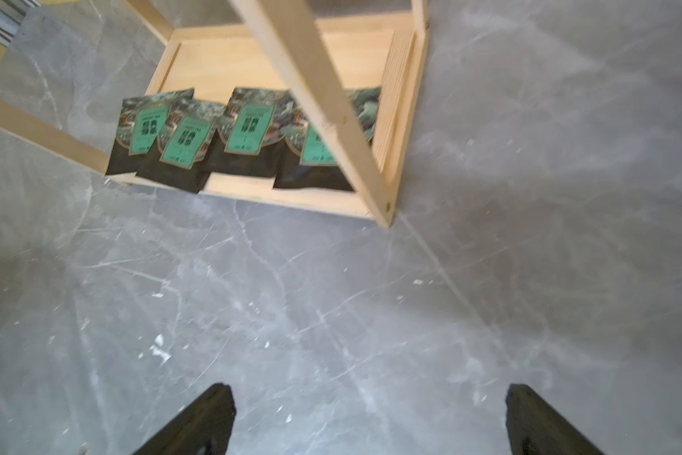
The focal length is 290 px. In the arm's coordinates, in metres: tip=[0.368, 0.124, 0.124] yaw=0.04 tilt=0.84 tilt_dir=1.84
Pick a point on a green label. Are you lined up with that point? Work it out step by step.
Green label: pixel (255, 116)
Going straight down, the gripper lands at: (407, 371)
Offset right in the picture ≈ -0.131 m
Offset up in the picture ≈ 0.203 m
Picture right, in the arm's axes = (cos(yaw), sin(yaw)) = (cos(0.04), sin(0.04)) = (0.999, 0.040)
Picture up, in the arm's axes = (-sin(yaw), cos(yaw)) = (-0.040, 0.999)
Move = offset right × picture right + offset up × picture up = -0.131 × (0.999, 0.040) + 0.203 × (-0.040, 0.999) = (-0.139, 0.198) m
Target = tip + move = (0.368, 0.124) + (-0.139, 0.198) = (0.229, 0.322) m
Distance to move = √((-0.139)² + 0.198²) = 0.242 m
Lined up (within 0.02 m)? 0.242 ≥ 0.02, so no
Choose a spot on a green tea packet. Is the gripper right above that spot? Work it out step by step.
Green tea packet: pixel (249, 143)
Going straight down, the gripper lands at: (407, 371)
Offset right in the picture ≈ -0.133 m
Offset up in the picture ≈ 0.175 m
Picture right, in the arm's axes = (cos(yaw), sin(yaw)) = (cos(0.04), sin(0.04)) = (0.999, 0.040)
Picture up, in the arm's axes = (-sin(yaw), cos(yaw)) = (-0.040, 0.999)
Move = offset right × picture right + offset up × picture up = -0.133 × (0.999, 0.040) + 0.175 × (-0.040, 0.999) = (-0.140, 0.170) m
Target = tip + move = (0.368, 0.124) + (-0.140, 0.170) = (0.228, 0.294) m
Distance to move = √((-0.140)² + 0.170²) = 0.220 m
Lined up (within 0.02 m)? 0.220 ≥ 0.02, so no
